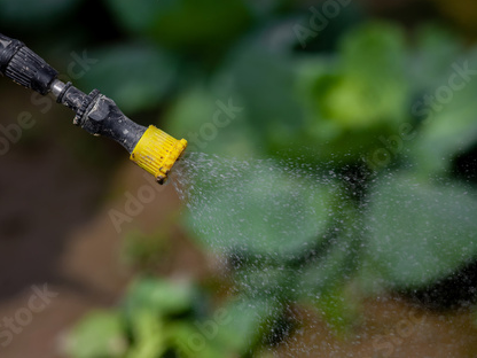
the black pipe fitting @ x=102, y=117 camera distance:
0.713 m
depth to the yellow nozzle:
0.710 m
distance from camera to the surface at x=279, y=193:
1.002 m
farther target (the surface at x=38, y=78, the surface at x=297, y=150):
The surface at x=297, y=150
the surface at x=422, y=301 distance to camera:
0.924 m
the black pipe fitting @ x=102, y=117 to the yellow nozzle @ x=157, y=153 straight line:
0.047 m
